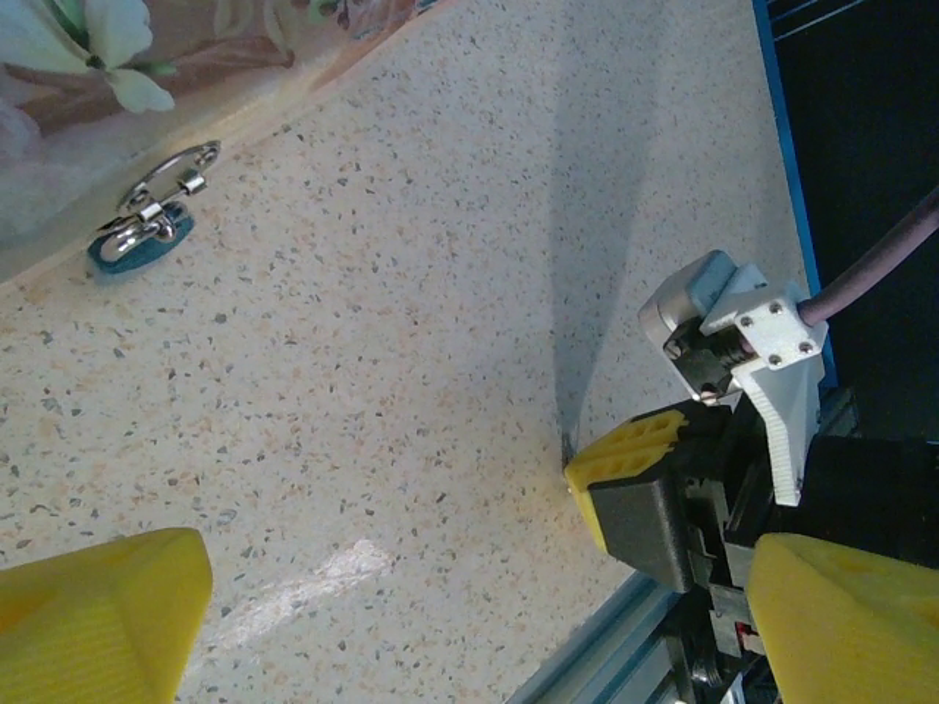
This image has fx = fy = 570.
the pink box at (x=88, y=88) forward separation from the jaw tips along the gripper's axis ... 0.030 m
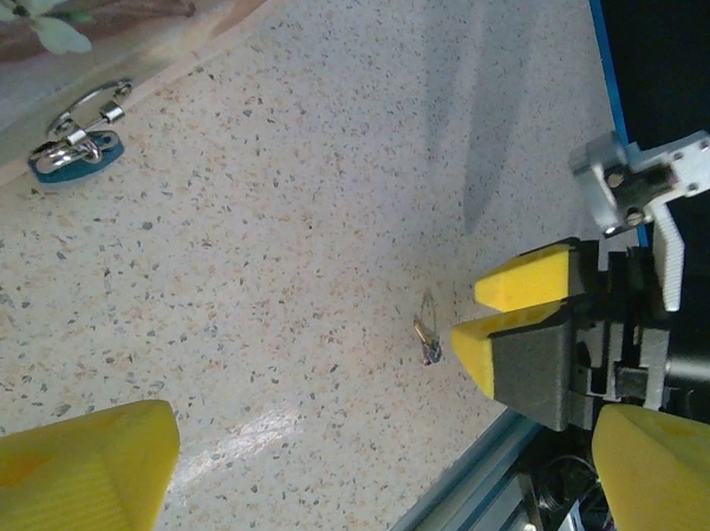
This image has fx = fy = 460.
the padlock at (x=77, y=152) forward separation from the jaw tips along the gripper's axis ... 0.044 m
